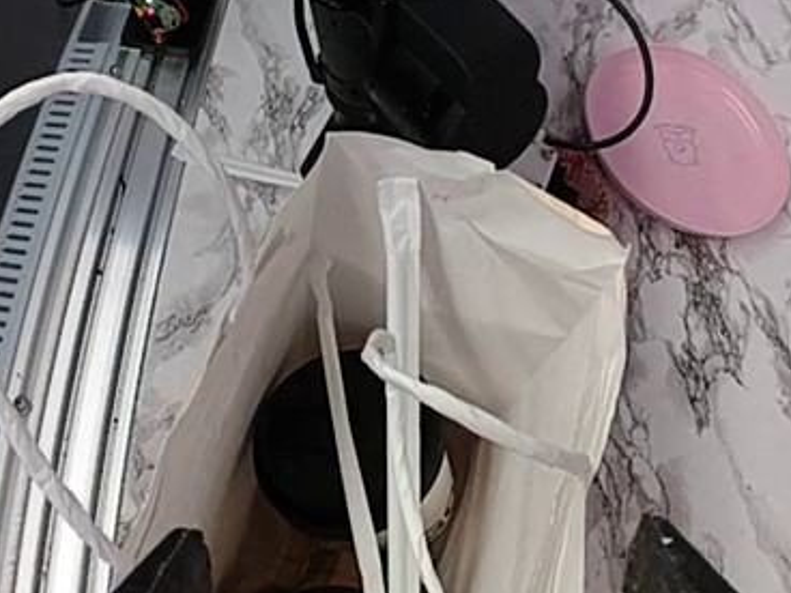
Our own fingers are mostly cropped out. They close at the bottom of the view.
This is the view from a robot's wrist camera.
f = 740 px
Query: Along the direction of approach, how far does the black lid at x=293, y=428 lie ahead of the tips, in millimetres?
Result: 170
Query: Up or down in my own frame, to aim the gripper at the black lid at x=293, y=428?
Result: down
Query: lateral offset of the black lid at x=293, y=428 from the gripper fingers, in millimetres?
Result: left: 51
